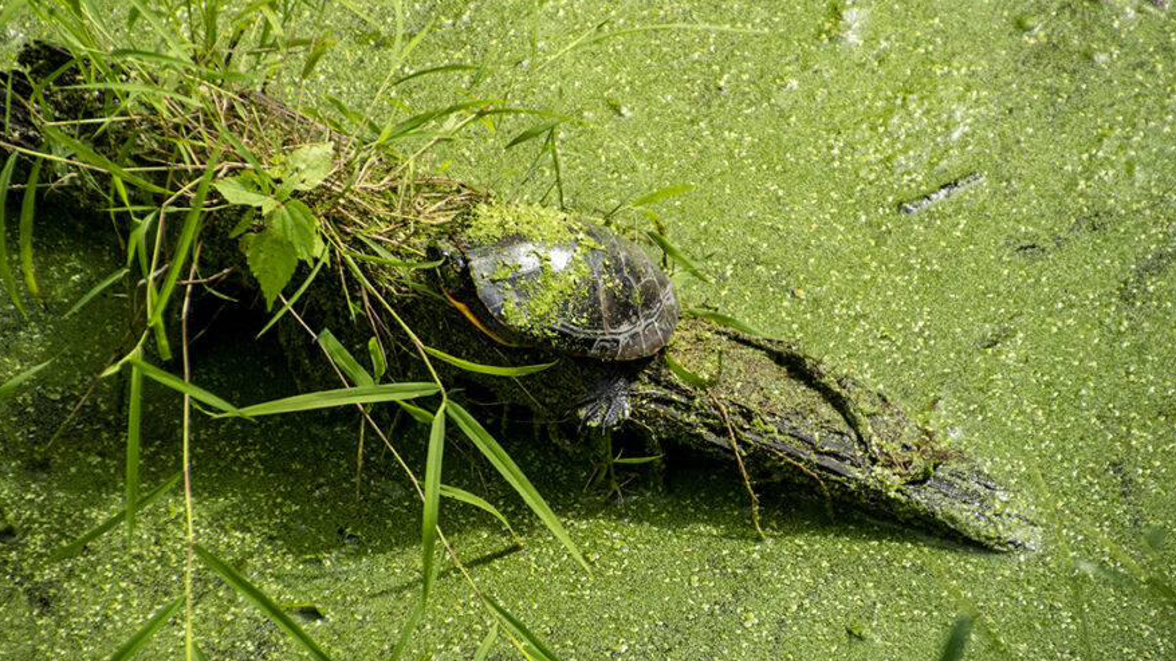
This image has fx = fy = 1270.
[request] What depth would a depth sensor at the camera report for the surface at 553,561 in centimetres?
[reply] 76.0cm
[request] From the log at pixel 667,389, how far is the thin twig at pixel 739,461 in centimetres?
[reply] 6.2cm
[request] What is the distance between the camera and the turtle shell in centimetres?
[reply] 73.9cm
